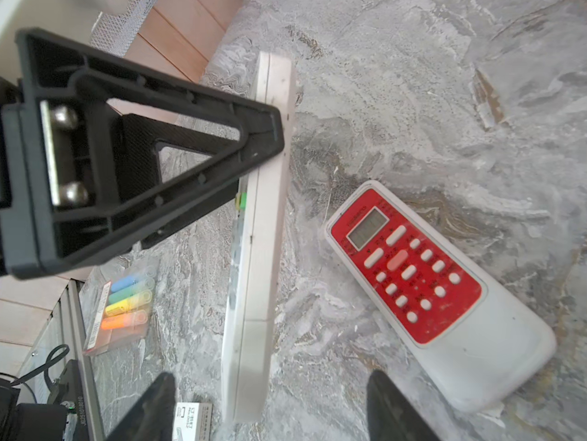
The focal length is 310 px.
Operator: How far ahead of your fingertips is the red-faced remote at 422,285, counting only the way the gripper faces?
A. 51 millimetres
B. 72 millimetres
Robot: B.
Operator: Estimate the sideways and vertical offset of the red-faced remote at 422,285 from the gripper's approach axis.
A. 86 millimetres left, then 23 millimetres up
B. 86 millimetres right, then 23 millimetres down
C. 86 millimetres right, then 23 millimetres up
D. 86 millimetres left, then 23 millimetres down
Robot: B.
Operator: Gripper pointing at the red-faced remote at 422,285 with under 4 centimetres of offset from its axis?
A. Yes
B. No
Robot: B.
